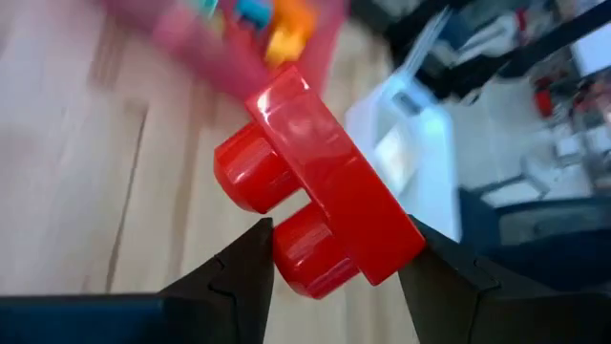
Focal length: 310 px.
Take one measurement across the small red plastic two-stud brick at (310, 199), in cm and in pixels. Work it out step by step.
Real size: about 6.0 cm
Edge pixels: (253, 121), (373, 284)
Size in pixels = sqrt((373 - 253)^2 + (284 - 121)^2) = 202 px
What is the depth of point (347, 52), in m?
0.47
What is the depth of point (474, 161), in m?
2.64
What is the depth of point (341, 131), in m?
0.09
